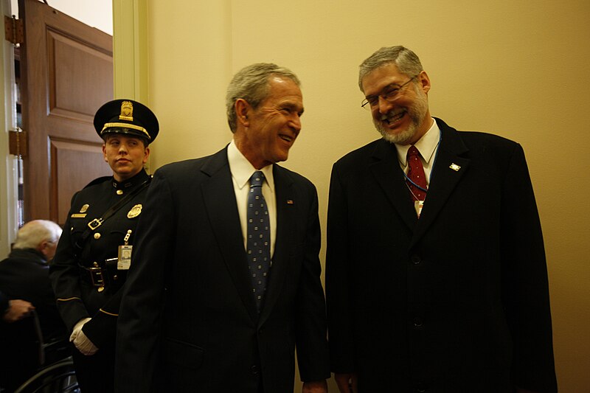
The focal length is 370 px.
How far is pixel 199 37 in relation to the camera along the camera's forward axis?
216 centimetres

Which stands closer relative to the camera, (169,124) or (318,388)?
(318,388)

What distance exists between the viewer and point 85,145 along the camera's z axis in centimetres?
305

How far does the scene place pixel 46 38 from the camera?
276 cm

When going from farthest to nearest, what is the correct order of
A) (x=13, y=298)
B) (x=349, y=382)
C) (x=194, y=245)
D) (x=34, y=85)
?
(x=34, y=85), (x=13, y=298), (x=349, y=382), (x=194, y=245)

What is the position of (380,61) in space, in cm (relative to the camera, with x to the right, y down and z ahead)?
(33, -52, 143)

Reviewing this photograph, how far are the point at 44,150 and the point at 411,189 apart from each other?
2693mm

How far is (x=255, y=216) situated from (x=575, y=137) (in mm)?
1480

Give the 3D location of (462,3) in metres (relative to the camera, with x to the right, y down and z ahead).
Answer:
(0.80, -0.92, 1.75)

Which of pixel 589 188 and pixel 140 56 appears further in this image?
pixel 140 56

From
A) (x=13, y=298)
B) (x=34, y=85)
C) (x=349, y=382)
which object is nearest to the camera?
(x=349, y=382)

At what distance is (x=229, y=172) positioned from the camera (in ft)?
4.46

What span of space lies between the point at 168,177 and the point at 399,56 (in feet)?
3.22

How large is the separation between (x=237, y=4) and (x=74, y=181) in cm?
196

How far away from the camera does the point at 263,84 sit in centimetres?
136

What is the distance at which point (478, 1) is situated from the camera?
173cm

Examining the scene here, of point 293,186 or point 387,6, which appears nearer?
point 293,186

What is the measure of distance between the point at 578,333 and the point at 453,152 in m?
1.07

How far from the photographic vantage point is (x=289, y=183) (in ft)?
4.84

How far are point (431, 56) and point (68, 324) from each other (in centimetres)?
210

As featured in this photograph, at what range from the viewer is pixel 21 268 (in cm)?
213

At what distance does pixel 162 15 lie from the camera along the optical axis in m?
2.24

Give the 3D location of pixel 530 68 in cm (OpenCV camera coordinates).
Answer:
(108, -58, 168)
